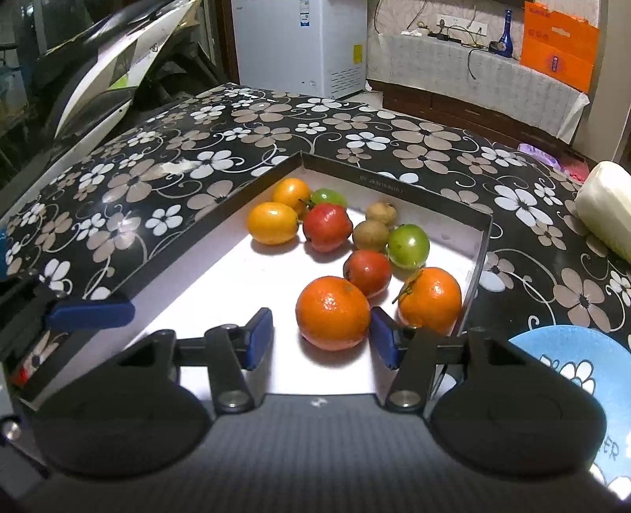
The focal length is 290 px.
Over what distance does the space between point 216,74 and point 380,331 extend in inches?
57.86

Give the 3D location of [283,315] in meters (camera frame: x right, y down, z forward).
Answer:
(-0.024, 0.047, 0.183)

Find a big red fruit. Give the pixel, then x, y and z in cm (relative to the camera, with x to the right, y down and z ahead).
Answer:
(327, 226), at (0.5, -1.1, 20.3)

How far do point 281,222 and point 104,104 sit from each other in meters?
1.01

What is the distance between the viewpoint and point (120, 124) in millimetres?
829

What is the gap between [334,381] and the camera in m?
0.15

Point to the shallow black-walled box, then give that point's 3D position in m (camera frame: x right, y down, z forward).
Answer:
(398,186), at (0.061, -0.044, 0.219)

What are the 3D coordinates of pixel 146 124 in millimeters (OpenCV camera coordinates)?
(-356, -241, 486)

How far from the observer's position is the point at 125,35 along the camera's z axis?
66.6 centimetres

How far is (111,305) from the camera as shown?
0.442 feet

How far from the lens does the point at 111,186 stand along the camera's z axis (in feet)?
1.06

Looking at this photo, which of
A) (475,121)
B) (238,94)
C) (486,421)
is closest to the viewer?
(486,421)

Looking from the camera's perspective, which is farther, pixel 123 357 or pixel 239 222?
pixel 239 222

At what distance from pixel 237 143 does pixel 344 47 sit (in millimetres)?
1692

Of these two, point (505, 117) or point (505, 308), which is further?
point (505, 117)

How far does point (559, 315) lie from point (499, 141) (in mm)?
1576

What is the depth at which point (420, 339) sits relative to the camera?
8.7cm

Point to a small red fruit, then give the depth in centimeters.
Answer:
(368,272), 17.2 centimeters

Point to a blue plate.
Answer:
(568, 363)

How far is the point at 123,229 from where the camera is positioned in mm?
256

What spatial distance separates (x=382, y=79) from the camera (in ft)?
5.22
